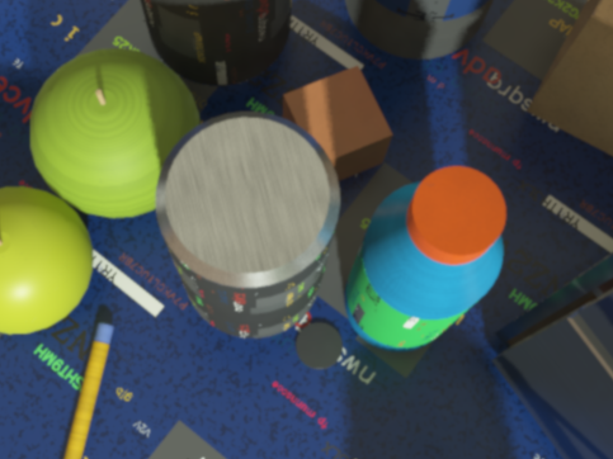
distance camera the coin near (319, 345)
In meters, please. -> The camera is separated from the coin near (319, 345) by 0.425 meters.
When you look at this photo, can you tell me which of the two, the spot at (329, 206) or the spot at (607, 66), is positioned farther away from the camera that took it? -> Of the spot at (329, 206) and the spot at (607, 66), the one farther from the camera is the spot at (607, 66).
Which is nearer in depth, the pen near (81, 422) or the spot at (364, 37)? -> Of the pen near (81, 422) and the spot at (364, 37), the lower depth value goes to the pen near (81, 422).
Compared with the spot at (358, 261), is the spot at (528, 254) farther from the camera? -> yes
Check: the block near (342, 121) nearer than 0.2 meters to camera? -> no
